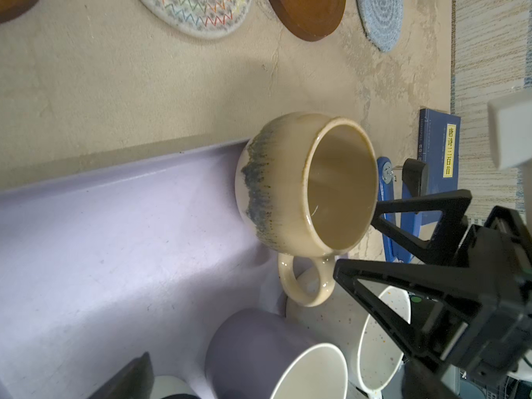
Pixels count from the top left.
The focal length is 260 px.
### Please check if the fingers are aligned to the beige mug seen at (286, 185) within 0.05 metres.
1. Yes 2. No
1

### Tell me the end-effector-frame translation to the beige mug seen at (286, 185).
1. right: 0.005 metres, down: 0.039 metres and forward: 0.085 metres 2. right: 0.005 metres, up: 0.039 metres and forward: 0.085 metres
2

